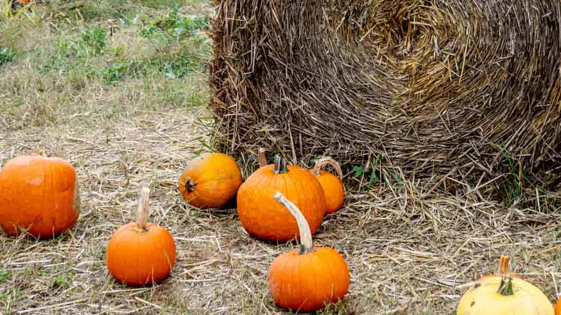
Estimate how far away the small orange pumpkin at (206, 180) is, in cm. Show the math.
Edge pixels: (179, 180), (242, 180)
True size: about 33.9 cm
Size in the image = 242 - 179 = 63 px
Focal length: about 700 px
Depth = focal length * true size / size in the image = 700 * 33.9 / 63 = 376.7 cm
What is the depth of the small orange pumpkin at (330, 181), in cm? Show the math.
Edge pixels: (322, 157), (339, 209)
True size: about 28.9 cm
Size in the image = sqrt((339 - 322)^2 + (209 - 157)^2) = 55 px
Depth = focal length * true size / size in the image = 700 * 28.9 / 55 = 367.8 cm
